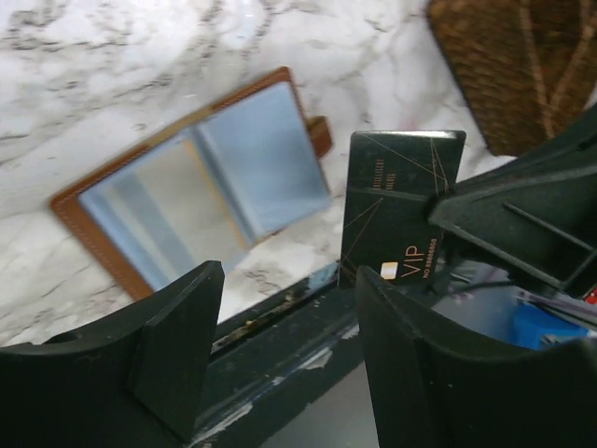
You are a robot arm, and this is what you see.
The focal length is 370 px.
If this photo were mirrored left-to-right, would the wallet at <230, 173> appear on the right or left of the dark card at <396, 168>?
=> right
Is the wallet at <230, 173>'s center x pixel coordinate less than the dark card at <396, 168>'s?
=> yes
